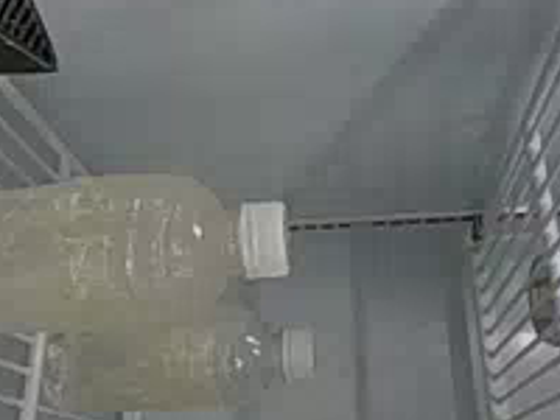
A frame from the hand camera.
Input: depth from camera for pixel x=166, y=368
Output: 32.4 centimetres.
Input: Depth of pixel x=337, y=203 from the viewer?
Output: I'd say 46.8 centimetres.
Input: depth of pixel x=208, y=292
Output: It's 23.4 centimetres away.
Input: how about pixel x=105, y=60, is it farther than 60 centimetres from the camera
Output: no
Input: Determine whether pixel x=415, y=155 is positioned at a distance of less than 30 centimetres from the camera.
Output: no
